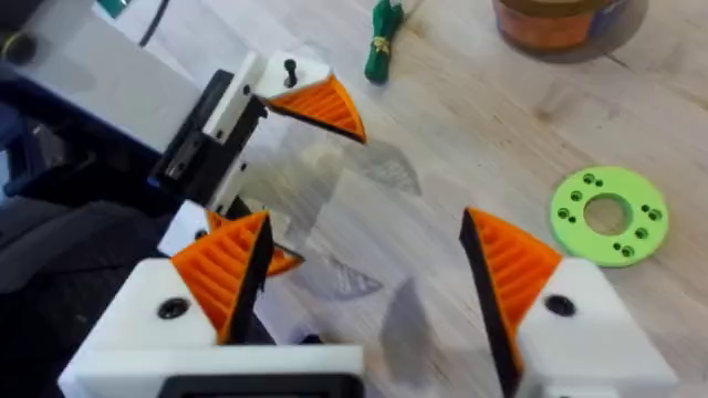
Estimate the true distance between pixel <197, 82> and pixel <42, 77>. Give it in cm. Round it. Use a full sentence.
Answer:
The distance of pixel <197, 82> from pixel <42, 77> is about 35 cm.
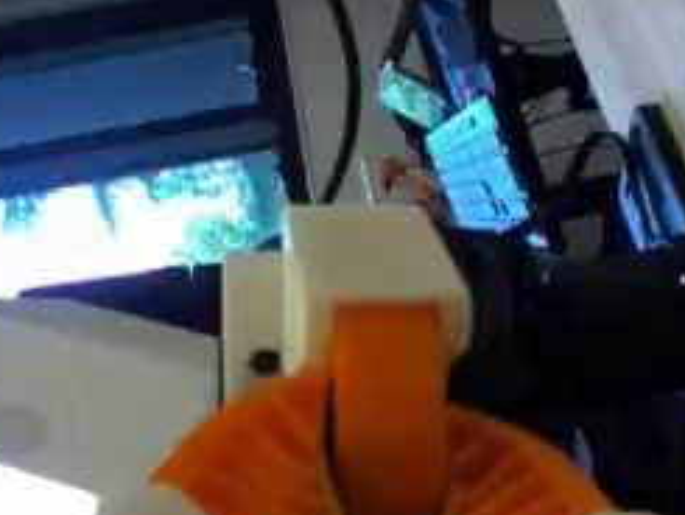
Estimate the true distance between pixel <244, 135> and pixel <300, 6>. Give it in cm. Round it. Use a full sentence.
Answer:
The distance of pixel <244, 135> from pixel <300, 6> is about 72 cm.
